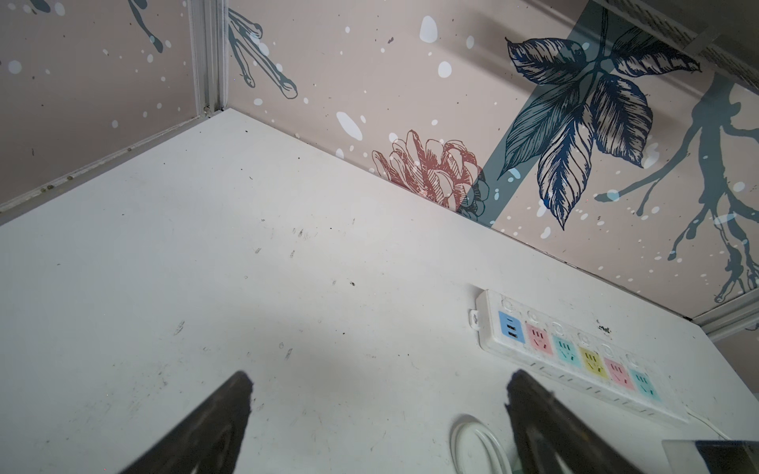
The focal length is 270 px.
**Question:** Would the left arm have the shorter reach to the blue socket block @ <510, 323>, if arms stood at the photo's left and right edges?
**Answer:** No

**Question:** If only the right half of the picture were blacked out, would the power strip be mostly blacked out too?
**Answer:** Yes

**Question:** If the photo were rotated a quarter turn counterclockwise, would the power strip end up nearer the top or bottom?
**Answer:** Top

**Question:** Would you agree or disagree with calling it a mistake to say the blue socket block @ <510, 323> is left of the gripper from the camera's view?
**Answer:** Agree

